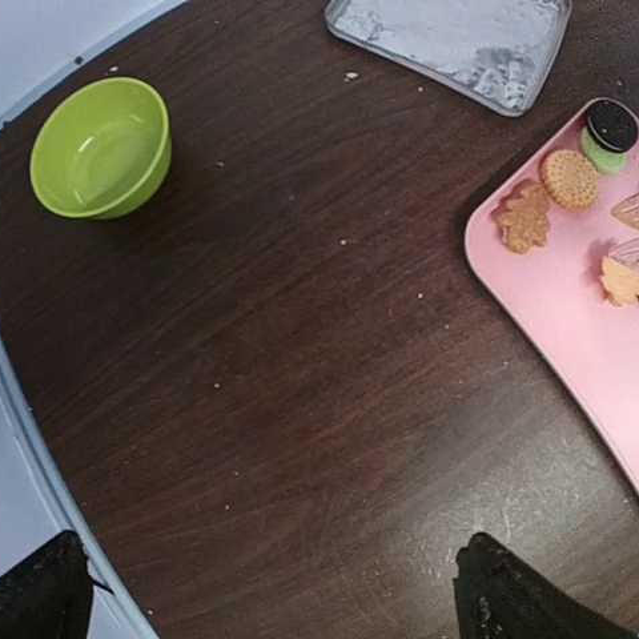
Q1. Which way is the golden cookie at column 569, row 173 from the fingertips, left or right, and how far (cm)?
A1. It comes to 21.7 cm to the right.

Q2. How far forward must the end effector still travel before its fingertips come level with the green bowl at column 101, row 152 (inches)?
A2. 11.4 in from the fingertips.

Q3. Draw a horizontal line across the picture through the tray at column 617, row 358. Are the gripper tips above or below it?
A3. In the picture, the gripper tips are below the tray at column 617, row 358.

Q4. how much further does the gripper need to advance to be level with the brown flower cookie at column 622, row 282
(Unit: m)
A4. Looks like 0.183 m.

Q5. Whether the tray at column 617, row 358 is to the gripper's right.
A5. Yep

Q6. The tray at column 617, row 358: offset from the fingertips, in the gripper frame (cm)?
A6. It's 25.0 cm to the right, 3.6 cm down and 16.7 cm forward.

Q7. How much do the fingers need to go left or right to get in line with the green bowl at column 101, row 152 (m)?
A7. 0.137 m to the left.

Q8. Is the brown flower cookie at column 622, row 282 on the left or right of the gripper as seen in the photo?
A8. It's right for the brown flower cookie at column 622, row 282.

